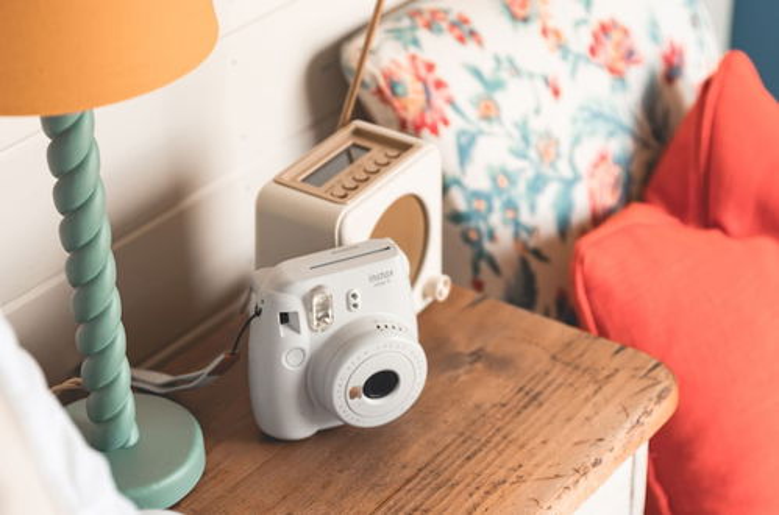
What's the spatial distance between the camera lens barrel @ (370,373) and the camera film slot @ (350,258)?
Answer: 7.0cm
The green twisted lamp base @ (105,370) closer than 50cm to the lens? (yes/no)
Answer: No
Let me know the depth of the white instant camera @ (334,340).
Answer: 115.6cm
